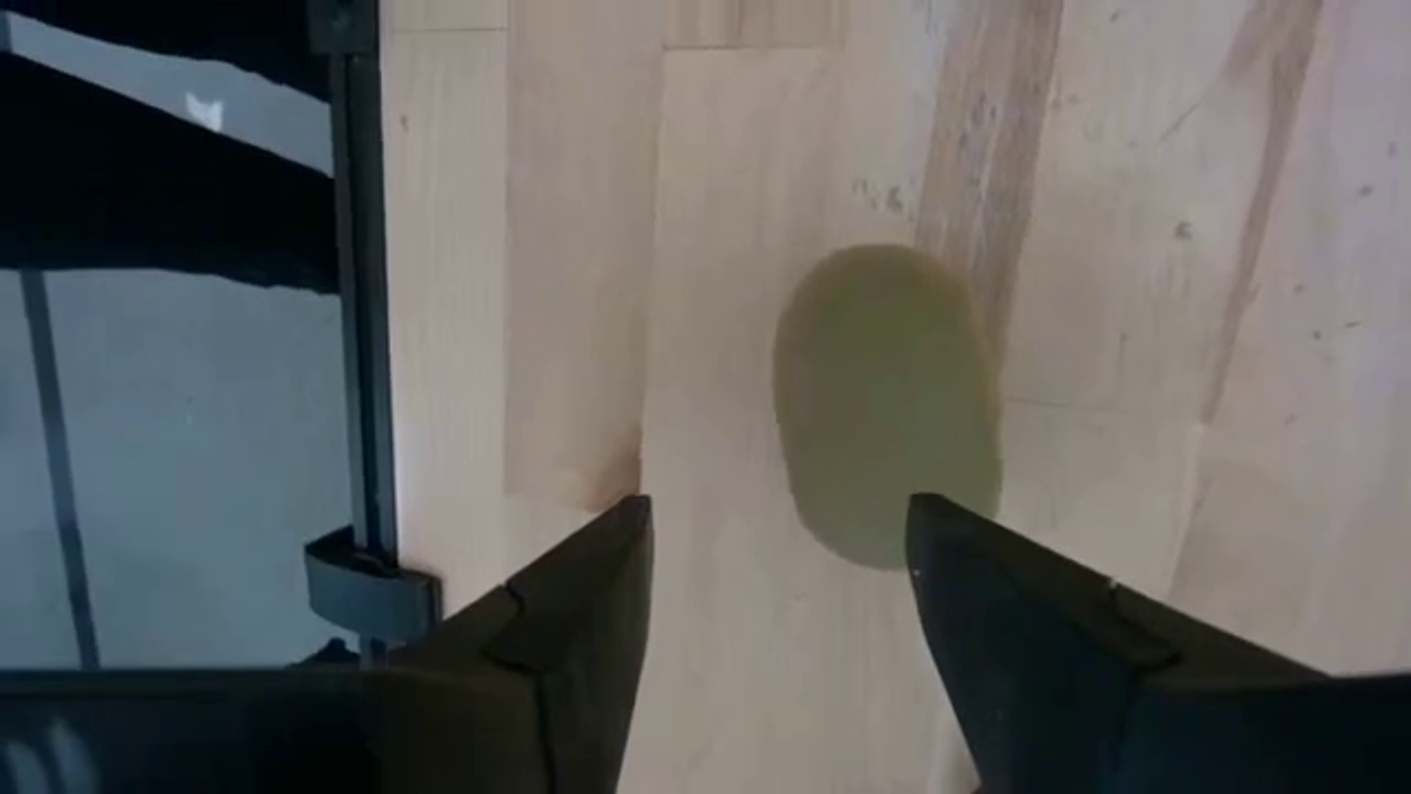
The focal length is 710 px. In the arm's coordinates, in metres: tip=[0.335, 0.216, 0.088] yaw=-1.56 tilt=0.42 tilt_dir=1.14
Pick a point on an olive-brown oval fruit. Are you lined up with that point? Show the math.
Olive-brown oval fruit: at (887, 409)
Spot straight below the gripper: (837, 454)
Offset right in the picture ~ 0.009 m
Offset up in the picture ~ 0.010 m
Picture right, in the arm's axes = (cos(yaw), sin(yaw)) = (cos(-1.56), sin(-1.56)) = (0.011, -1.000)
Picture up, in the arm's axes = (-sin(yaw), cos(yaw)) = (1.000, 0.011)
Move = offset right * picture right + offset up * picture up = 0.009 * (0.011, -1.000) + 0.010 * (1.000, 0.011) = (0.010, -0.009) m
New position = tip + move = (0.335, 0.216) + (0.010, -0.009) = (0.345, 0.207) m
Length of the move = sqrt(0.010**2 + (-0.009)**2) = 0.013 m
Lined up (within 0.02 m)? 0.013 < 0.02, so yes
